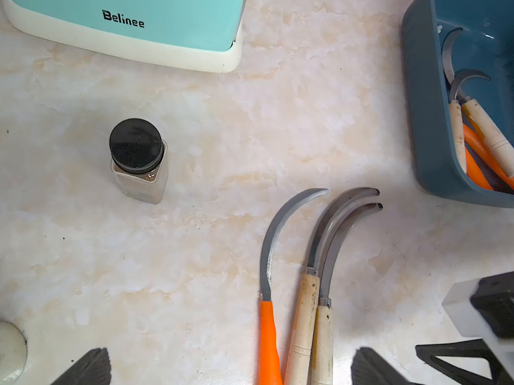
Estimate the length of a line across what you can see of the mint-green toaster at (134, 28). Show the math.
True size ≈ 25.6 cm
Edges: (16, 28), (241, 28)
Size in the image = 241 − 16 = 225 px
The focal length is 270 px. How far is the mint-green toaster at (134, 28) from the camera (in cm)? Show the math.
Depth = focal length × true size ÷ size in the image = 270 × 25.6 ÷ 225 = 30.7 cm
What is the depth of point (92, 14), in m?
0.284
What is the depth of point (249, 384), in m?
0.298
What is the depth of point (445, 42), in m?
0.466
